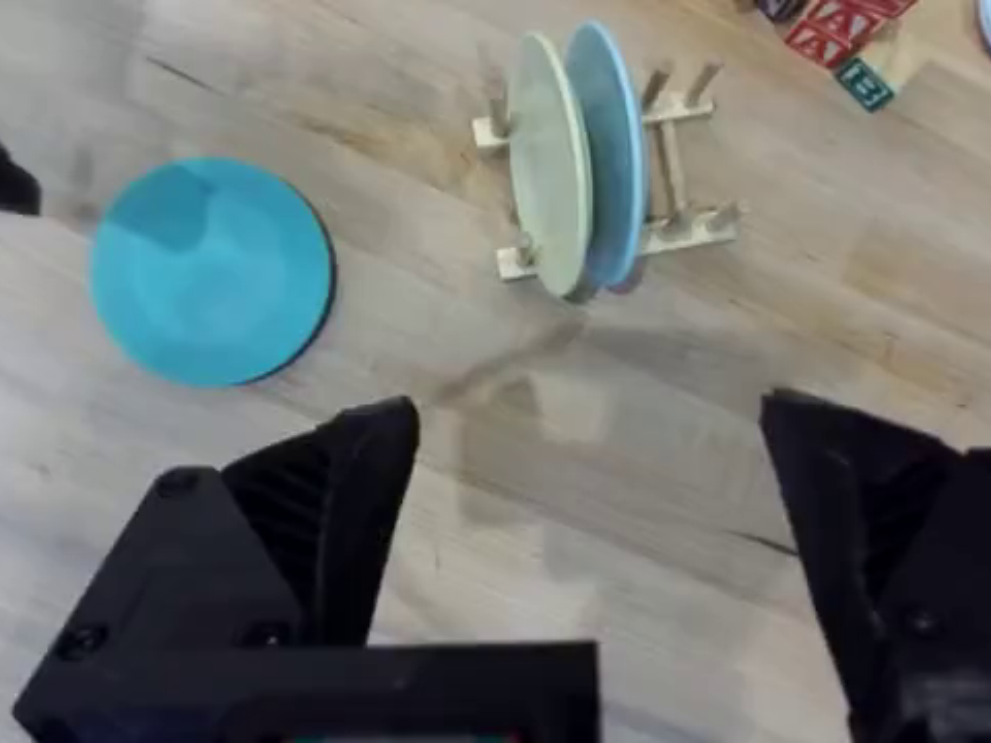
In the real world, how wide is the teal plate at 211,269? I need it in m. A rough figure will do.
0.12 m
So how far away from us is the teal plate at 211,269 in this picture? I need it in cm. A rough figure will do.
38 cm
